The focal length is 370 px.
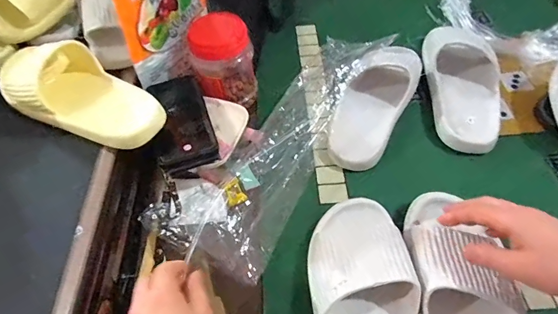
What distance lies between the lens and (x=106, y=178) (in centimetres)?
42.8

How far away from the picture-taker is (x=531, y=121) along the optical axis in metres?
0.555

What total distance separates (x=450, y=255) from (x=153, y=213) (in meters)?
0.350

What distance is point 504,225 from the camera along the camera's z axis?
344 millimetres

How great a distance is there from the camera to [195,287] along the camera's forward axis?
0.360 metres

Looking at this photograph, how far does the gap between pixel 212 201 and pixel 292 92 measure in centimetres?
21.9

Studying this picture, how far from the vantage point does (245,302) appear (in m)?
0.426

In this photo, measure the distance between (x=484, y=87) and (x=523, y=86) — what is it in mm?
91

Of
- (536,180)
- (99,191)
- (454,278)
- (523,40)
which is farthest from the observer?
(523,40)

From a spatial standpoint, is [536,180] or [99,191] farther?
[536,180]

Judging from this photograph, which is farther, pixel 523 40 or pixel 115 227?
pixel 523 40

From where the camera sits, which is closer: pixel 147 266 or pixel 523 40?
pixel 147 266

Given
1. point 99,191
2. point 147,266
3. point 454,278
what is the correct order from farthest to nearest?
point 147,266, point 99,191, point 454,278

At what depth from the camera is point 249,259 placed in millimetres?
442

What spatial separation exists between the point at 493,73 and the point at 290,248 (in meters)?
0.419

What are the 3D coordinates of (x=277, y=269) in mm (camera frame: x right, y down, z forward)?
(-2, 135, 441)

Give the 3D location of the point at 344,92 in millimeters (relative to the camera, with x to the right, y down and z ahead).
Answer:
(102, -102, 578)

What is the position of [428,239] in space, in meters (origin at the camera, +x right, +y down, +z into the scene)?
(0.168, 0.093, 0.413)

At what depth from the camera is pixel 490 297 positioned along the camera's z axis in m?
0.360

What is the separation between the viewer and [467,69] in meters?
0.595

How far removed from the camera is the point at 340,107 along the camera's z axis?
56.4 cm

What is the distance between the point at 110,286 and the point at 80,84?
9.80 inches

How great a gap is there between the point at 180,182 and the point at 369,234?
0.273 metres
